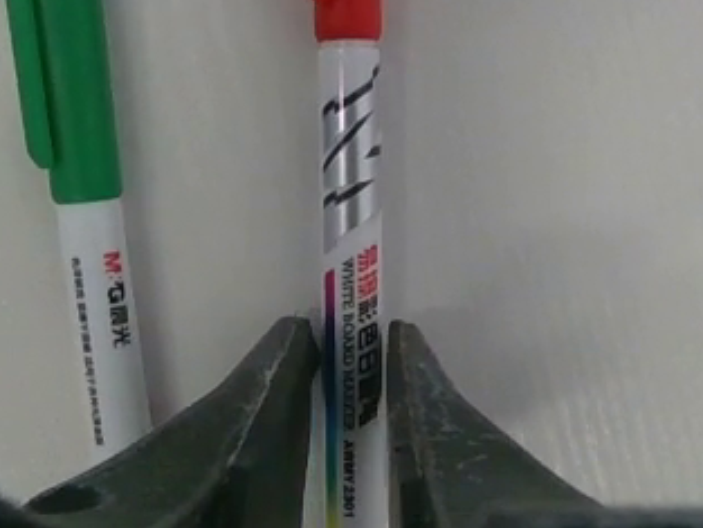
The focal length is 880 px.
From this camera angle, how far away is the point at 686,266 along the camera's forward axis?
0.159 meters

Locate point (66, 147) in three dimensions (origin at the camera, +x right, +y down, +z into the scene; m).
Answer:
(-0.043, -0.018, 0.135)

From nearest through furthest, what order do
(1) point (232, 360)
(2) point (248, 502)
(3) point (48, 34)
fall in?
1. (2) point (248, 502)
2. (3) point (48, 34)
3. (1) point (232, 360)

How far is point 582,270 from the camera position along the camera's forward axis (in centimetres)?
15.7

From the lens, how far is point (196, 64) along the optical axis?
5.64 inches

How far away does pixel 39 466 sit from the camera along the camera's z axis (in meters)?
0.151

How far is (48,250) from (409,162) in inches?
2.42

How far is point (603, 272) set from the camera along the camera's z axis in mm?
157

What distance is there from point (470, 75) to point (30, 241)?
0.078 metres

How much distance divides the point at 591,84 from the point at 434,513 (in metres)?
0.101

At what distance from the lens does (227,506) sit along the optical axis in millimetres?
75

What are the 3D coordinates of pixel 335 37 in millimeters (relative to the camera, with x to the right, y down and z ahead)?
(-2, -36, 139)

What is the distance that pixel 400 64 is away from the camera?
14.7 centimetres

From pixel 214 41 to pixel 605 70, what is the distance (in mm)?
67

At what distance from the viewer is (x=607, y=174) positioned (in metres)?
0.154

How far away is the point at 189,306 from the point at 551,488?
8.4 centimetres

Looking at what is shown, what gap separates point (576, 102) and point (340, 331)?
5.7 centimetres

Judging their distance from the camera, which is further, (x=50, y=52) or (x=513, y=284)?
(x=513, y=284)

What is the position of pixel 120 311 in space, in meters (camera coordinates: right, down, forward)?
(-0.037, 0.007, 0.143)

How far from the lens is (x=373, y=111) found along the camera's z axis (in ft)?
0.471

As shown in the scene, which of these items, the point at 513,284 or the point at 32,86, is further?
the point at 513,284

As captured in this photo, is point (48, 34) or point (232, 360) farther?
point (232, 360)

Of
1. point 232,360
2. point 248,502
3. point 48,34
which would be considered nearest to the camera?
point 248,502
